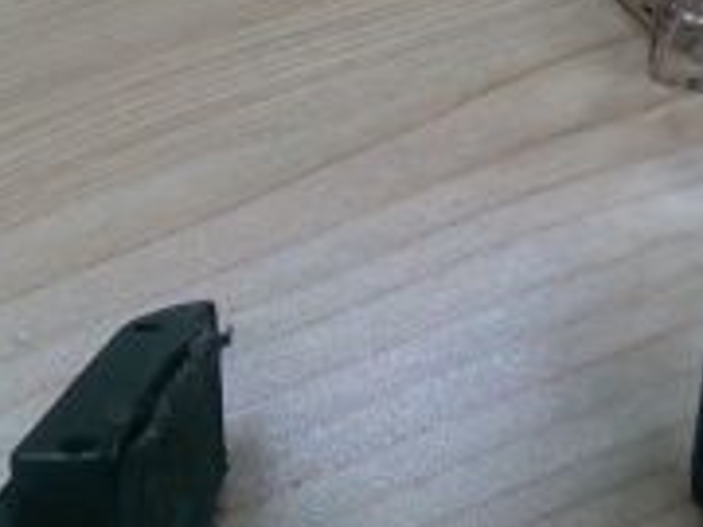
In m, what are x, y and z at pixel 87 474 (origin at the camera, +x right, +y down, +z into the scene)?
(-0.020, 0.016, 0.063)

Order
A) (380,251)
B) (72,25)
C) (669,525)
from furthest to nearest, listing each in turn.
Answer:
(72,25), (380,251), (669,525)

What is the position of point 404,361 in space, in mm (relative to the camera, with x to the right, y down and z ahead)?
(7, 13, 114)

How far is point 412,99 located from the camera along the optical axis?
141 mm

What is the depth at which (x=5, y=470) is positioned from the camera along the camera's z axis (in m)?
0.107

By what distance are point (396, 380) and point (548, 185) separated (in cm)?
4.1

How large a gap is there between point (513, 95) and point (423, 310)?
1.74 inches

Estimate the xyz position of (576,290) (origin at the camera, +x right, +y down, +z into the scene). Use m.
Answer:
(0.032, 0.004, 0.120)

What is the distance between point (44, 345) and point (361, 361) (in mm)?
43

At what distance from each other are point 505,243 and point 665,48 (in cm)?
3.6

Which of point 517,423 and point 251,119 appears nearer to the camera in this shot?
point 517,423

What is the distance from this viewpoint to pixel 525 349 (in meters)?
0.115

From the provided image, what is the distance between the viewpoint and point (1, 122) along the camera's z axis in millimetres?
140

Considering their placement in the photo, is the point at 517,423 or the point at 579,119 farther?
the point at 579,119

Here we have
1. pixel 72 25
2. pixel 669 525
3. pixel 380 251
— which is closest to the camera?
pixel 669 525

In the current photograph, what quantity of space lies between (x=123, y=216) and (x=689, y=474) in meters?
0.087

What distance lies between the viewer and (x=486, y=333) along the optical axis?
116 millimetres

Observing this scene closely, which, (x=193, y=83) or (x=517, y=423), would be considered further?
(x=193, y=83)

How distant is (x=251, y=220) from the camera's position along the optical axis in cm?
12.8

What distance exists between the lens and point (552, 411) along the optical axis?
10.9 centimetres

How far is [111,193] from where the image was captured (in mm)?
131

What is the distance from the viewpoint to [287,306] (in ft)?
0.391

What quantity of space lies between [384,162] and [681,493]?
6.5 centimetres
